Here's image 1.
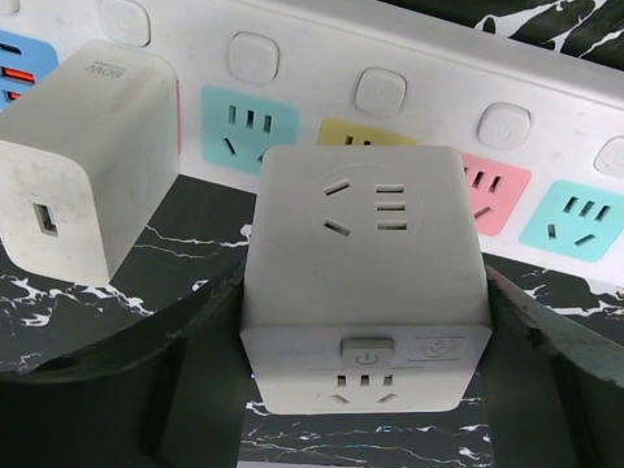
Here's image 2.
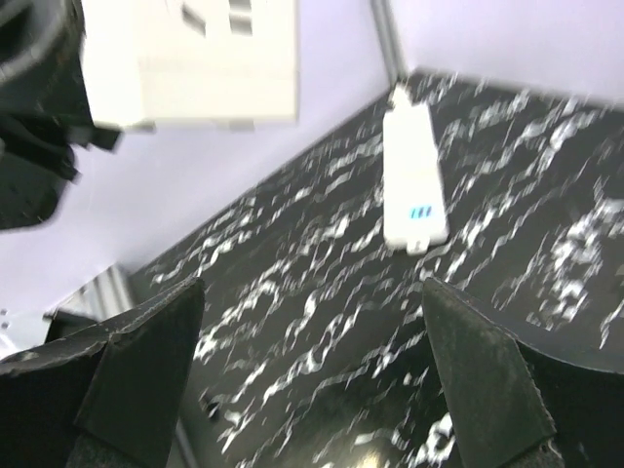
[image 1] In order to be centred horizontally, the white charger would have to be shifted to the right.
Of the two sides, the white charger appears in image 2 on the right.
